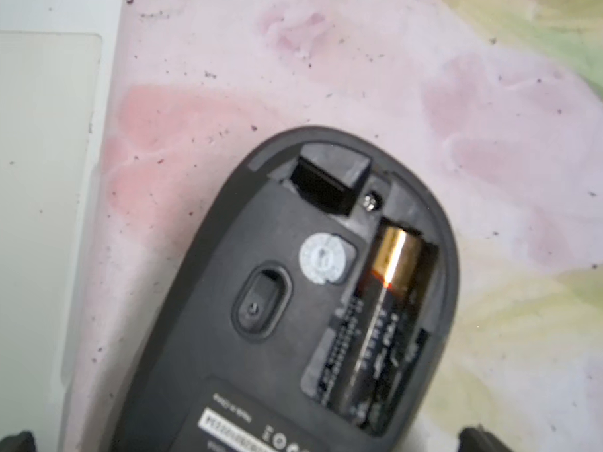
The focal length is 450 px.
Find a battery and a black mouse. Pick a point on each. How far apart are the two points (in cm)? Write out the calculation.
Battery: at (383, 316), depth ≈ 9.3 cm
Black mouse: at (273, 336), depth ≈ 8.9 cm
Difference in the image plane ≈ 2.3 cm
Depth difference = 9.3 - 8.9 = 0.4 cm
Distance = sqrt(difference in the image plane^2 + depth difference^2) = sqrt(2.3^2 + 0.4^2) = 2.3 cm
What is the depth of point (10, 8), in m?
0.14
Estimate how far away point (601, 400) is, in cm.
11.6
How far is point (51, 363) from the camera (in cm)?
10.8
